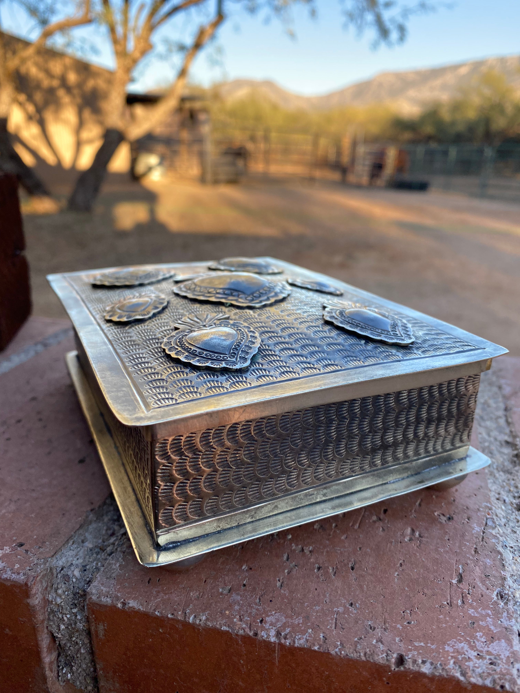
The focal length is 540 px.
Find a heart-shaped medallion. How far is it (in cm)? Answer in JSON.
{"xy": [234, 290], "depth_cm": 24.5}
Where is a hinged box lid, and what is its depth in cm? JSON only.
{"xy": [276, 362], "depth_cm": 18.9}
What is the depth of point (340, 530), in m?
0.208
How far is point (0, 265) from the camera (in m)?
0.331
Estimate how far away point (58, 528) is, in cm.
20.2
